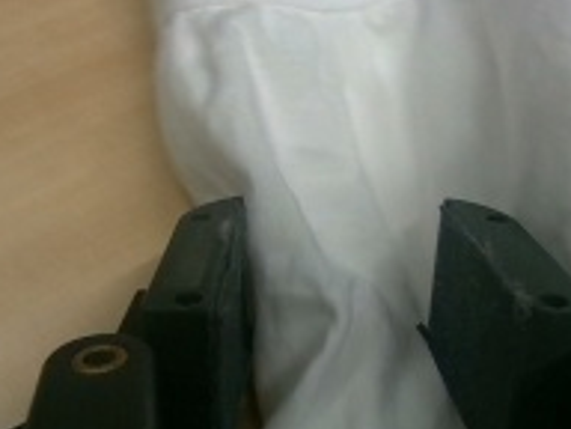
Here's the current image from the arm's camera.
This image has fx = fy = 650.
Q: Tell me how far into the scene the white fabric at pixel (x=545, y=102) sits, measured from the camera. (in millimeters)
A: 133 millimeters
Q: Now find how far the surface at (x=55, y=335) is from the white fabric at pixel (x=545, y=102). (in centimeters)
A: 10.5 centimeters
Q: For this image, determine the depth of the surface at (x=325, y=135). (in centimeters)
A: 12.5 centimeters
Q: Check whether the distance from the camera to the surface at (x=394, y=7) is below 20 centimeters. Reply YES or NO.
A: YES
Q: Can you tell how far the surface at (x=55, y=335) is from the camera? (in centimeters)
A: 11.1 centimeters
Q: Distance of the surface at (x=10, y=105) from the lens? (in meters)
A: 0.136 meters
